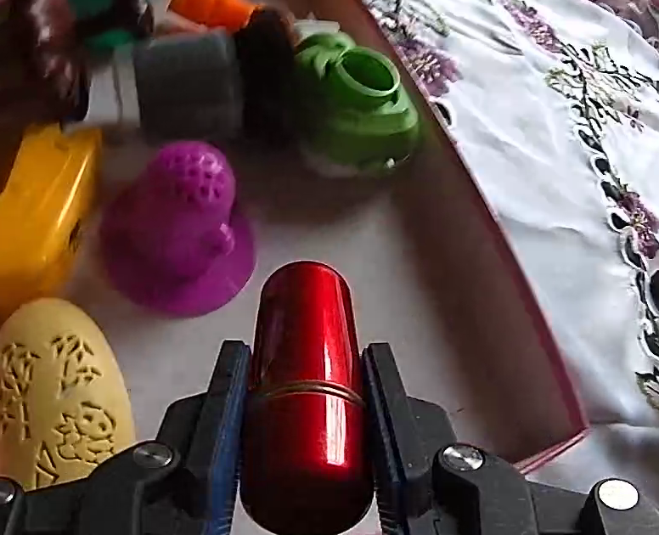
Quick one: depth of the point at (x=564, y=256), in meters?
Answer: 0.266 m
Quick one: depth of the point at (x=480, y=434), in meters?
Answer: 0.186 m
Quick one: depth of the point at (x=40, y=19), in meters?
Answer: 0.146 m
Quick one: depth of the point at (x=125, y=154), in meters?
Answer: 0.194 m
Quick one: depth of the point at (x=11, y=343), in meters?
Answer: 0.122 m
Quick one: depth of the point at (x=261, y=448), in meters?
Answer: 0.092 m
